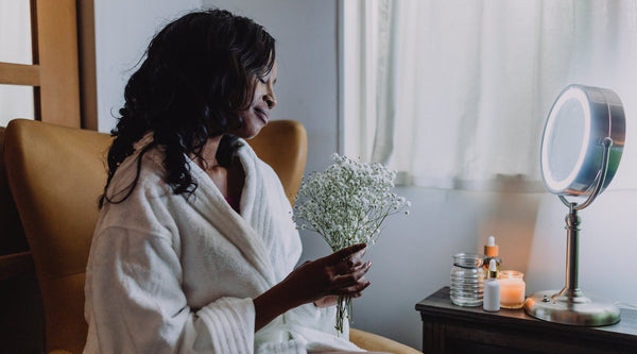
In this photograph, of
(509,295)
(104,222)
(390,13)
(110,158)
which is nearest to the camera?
(104,222)

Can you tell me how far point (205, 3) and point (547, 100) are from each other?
4.00 ft

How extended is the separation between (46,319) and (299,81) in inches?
43.0

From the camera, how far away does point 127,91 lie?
107 cm

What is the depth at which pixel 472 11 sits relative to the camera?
1570 millimetres

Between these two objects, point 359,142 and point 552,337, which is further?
point 359,142

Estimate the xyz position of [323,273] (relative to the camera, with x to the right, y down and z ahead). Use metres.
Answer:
(0.01, 0.16, 0.90)

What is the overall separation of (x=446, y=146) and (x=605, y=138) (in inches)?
20.4

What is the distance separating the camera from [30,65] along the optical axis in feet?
4.75

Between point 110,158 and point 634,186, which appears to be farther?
point 634,186

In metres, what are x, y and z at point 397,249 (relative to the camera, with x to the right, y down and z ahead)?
(0.26, 0.23, 1.77)

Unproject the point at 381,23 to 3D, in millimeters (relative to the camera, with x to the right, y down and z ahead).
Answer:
(201, -487, 1730)

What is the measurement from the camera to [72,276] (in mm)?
1215

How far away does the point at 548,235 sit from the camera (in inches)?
59.8

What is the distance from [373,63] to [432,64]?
0.21 m

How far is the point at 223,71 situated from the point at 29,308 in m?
0.96

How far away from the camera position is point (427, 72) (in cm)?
165

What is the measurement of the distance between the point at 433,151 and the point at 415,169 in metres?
0.08

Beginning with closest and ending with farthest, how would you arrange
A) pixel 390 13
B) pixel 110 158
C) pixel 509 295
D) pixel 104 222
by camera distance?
1. pixel 104 222
2. pixel 110 158
3. pixel 509 295
4. pixel 390 13

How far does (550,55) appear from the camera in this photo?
1466mm

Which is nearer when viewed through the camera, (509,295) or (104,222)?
(104,222)

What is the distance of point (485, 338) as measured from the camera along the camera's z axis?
133 cm

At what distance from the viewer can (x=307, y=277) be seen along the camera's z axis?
905 mm
